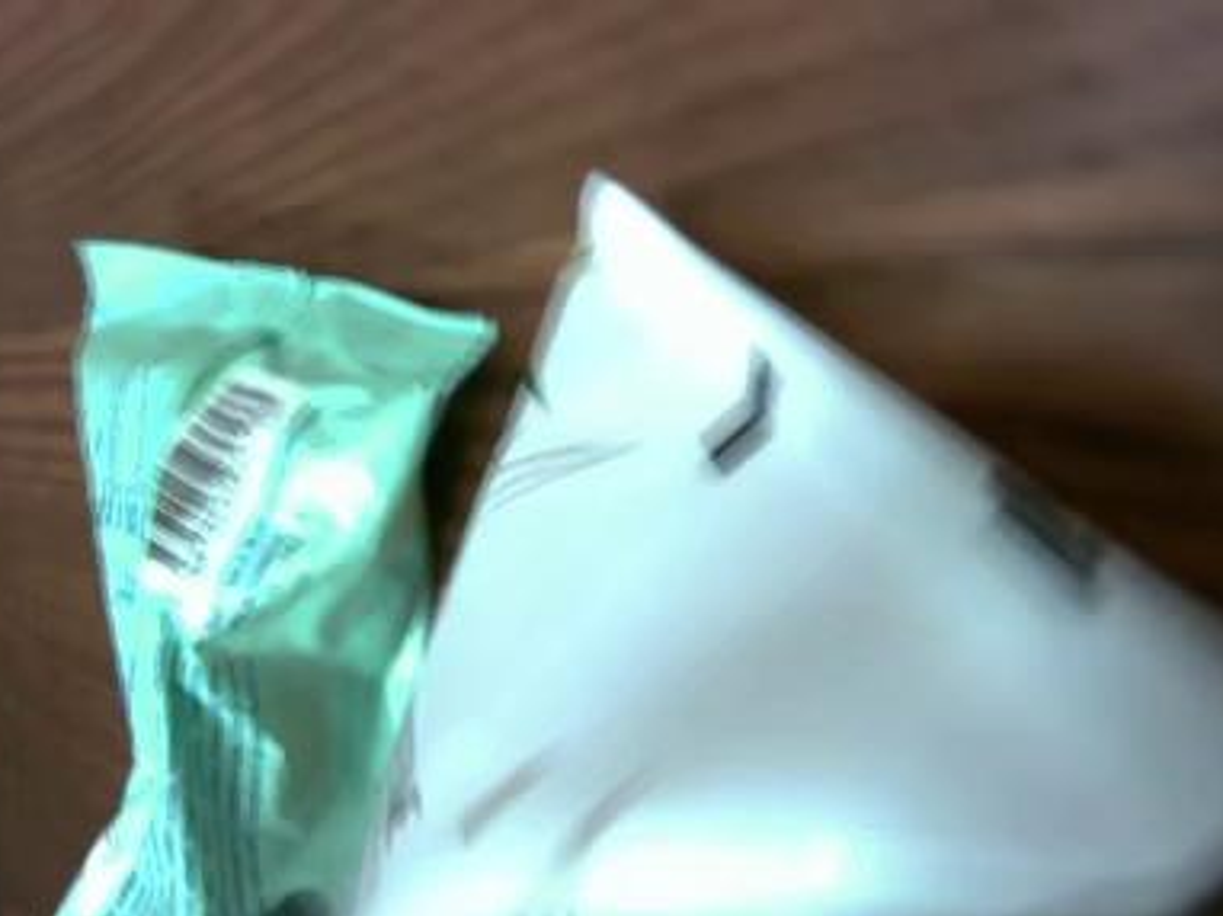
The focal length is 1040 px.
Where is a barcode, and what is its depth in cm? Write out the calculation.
Location: (206, 459)
Opposite edges: (165, 564), (247, 386)
Apparent span = √((247 - 165)² + (564 - 386)²) = 196 px
Physical span ≈ 2.4 cm
Distance = focal length × physical span / apparent span = 1040 × 2.4 / 196 = 12.7 cm
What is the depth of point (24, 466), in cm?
24.2
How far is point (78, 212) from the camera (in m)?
0.20
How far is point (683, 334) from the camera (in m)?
0.10
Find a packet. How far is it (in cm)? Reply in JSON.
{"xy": [264, 373], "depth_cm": 12.0}
